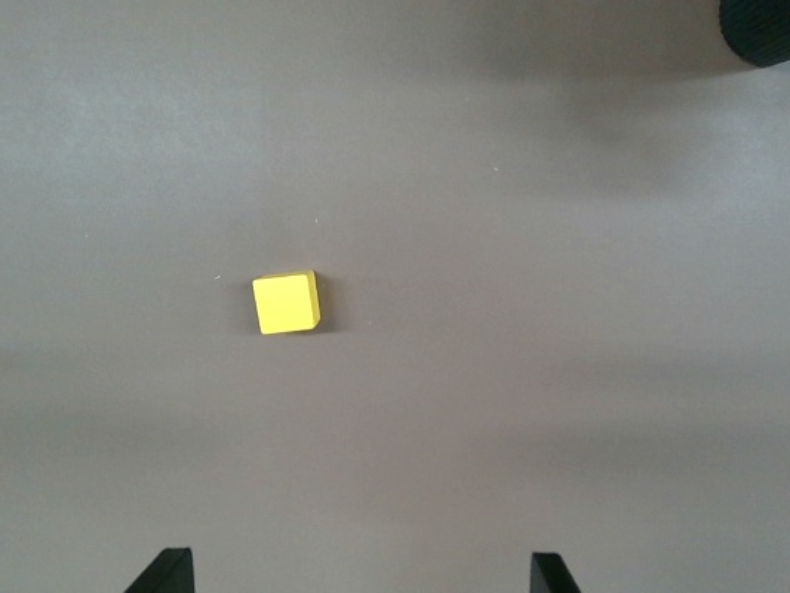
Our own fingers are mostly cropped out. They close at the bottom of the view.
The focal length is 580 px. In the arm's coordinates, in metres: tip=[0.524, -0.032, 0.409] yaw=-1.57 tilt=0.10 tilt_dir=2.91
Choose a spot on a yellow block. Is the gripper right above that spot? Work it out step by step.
Yellow block: pixel (286, 304)
Going straight down, the gripper lands at: (399, 330)
Offset right in the picture ≈ -0.100 m
Offset up in the picture ≈ 0.032 m
Picture right, in the arm's axes = (cos(yaw), sin(yaw)) = (cos(-1.57), sin(-1.57)) = (0.001, -1.000)
Picture up, in the arm's axes = (-sin(yaw), cos(yaw)) = (1.000, 0.001)
Move = offset right · picture right + offset up · picture up = -0.100 · (0.001, -1.000) + 0.032 · (1.000, 0.001) = (0.032, 0.100) m
New position = tip + move = (0.524, -0.032) + (0.032, 0.100) = (0.556, 0.068) m
Distance to move = √(0.032² + 0.100²) = 0.105 m
Lined up (within 0.02 m)? 0.105 ≥ 0.02, so no
